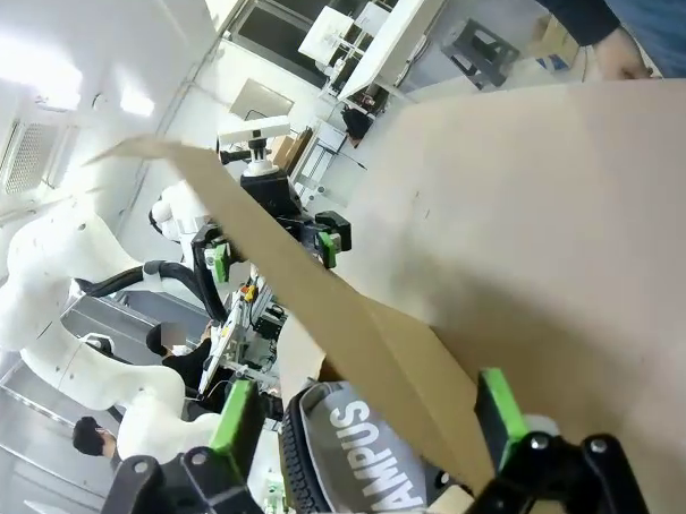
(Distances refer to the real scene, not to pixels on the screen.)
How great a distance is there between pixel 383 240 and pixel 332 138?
4.74 meters

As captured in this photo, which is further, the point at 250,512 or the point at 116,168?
the point at 116,168

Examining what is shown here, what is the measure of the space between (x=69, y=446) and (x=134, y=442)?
121.09 inches

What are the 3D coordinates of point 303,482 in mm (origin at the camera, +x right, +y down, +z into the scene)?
(-29, 164, 265)

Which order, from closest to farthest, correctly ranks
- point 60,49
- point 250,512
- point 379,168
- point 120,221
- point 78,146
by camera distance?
point 250,512 < point 379,168 < point 60,49 < point 78,146 < point 120,221

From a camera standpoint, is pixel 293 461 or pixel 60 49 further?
pixel 60 49

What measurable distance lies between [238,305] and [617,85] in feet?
7.50

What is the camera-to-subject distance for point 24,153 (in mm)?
2099

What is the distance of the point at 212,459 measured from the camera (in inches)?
3.81

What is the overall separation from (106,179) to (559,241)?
473.3 centimetres

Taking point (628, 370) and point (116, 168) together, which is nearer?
point (628, 370)

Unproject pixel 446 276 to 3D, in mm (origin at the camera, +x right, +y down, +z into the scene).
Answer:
(107, 20, 416)

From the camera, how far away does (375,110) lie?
4294 millimetres

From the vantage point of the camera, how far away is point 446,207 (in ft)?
1.58

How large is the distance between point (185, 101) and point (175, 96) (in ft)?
1.24

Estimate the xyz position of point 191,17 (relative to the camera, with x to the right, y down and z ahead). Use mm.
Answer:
(-1655, -2613, 3715)

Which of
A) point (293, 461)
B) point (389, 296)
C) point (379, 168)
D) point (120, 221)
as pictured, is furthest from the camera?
point (120, 221)

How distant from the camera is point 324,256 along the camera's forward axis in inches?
14.45

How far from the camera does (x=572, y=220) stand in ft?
0.94

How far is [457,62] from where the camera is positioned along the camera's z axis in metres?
2.27

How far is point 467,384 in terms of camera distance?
303 millimetres

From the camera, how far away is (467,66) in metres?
2.26

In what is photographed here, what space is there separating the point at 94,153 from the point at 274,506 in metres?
3.73
